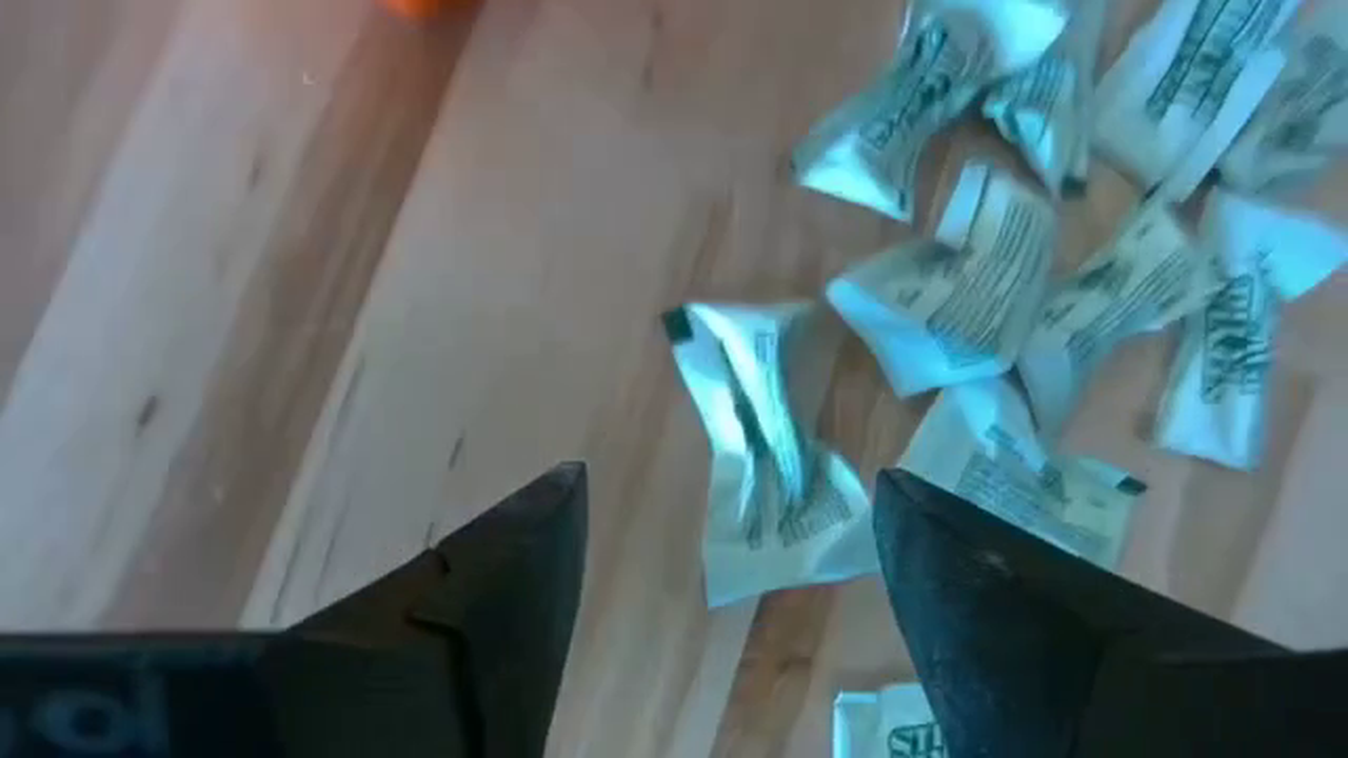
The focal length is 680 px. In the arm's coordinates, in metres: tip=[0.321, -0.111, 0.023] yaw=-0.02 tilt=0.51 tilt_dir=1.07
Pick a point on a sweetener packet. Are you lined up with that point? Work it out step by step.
Sweetener packet: at (1279, 251)
Where the gripper would land: (702, 495)
Error right in the picture ~ 0.133 m
Error up in the picture ~ 0.054 m
Picture right, in the arm's axes = (cos(yaw), sin(yaw)) = (cos(-0.02), sin(-0.02)) = (1.000, -0.020)
Picture up, in the arm's axes = (-sin(yaw), cos(yaw)) = (0.020, 1.000)
Move = error right * picture right + error up * picture up = 0.133 * (1.000, -0.020) + 0.054 * (0.020, 1.000) = (0.134, 0.051) m
New position = tip + move = (0.321, -0.111) + (0.134, 0.051) = (0.455, -0.060) m
Distance to move = sqrt(0.134**2 + 0.051**2) = 0.143 m
Lined up (within 0.02 m)? 0.143 >= 0.02, so no
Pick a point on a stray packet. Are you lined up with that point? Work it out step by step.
Stray packet: at (938, 302)
Where the gripper would land: (702, 495)
Error right in the picture ~ 0.043 m
Error up in the picture ~ 0.037 m
Picture right, in the arm's axes = (cos(yaw), sin(yaw)) = (cos(-0.02), sin(-0.02)) = (1.000, -0.020)
Picture up, in the arm's axes = (-sin(yaw), cos(yaw)) = (0.020, 1.000)
Move = error right * picture right + error up * picture up = 0.043 * (1.000, -0.020) + 0.037 * (0.020, 1.000) = (0.044, 0.036) m
New position = tip + move = (0.321, -0.111) + (0.044, 0.036) = (0.365, -0.075) m
Distance to move = sqrt(0.044**2 + 0.036**2) = 0.057 m
Lined up (within 0.02 m)? 0.057 >= 0.02, so no
